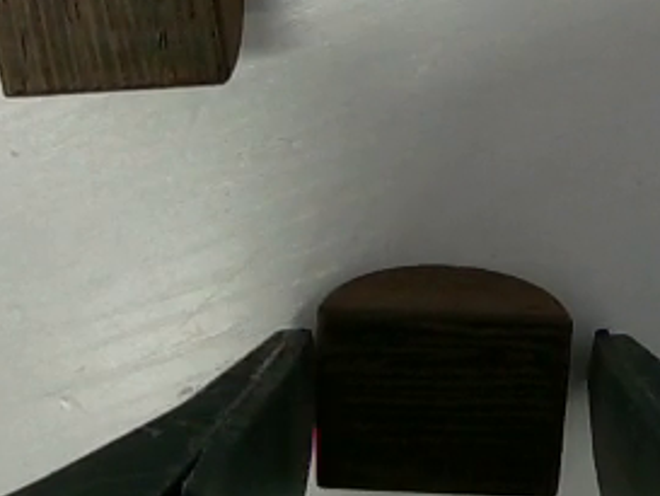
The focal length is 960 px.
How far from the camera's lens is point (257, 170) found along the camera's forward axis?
14.3cm

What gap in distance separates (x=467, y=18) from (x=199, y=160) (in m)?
0.045

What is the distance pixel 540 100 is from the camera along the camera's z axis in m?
0.134

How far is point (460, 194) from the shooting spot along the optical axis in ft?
0.460

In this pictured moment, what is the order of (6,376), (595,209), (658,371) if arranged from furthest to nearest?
1. (6,376)
2. (595,209)
3. (658,371)

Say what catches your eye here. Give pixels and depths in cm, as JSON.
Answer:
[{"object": "small dark block", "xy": [441, 383], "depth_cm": 13.2}]

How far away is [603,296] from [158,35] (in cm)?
7.5

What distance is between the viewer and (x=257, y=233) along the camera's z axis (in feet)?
0.482

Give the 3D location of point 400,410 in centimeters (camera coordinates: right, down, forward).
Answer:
(1.0, 2.3, 13.4)

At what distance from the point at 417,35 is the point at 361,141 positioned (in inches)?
0.69

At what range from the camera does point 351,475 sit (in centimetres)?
13.9

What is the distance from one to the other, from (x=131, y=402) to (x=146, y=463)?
0.218 feet

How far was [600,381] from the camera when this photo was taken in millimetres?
132

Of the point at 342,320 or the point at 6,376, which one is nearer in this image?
the point at 342,320

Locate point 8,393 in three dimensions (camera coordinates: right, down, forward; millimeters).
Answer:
(-52, 24, 163)

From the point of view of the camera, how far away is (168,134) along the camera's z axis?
143mm

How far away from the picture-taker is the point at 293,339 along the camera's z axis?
0.143m

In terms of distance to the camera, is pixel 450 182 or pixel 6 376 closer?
pixel 450 182
